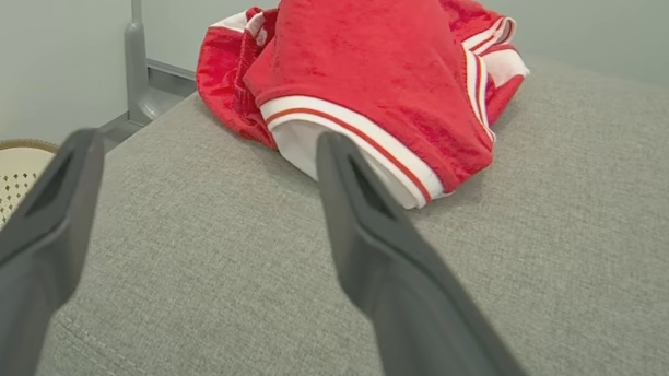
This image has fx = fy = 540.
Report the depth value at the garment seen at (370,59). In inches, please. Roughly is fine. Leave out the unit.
12
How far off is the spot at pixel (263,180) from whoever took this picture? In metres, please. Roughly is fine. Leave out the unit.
0.33
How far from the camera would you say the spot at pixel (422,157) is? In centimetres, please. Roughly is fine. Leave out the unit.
31
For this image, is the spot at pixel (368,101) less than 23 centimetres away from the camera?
no
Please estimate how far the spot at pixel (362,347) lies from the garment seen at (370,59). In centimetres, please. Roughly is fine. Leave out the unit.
16
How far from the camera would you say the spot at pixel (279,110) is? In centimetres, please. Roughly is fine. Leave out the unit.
31
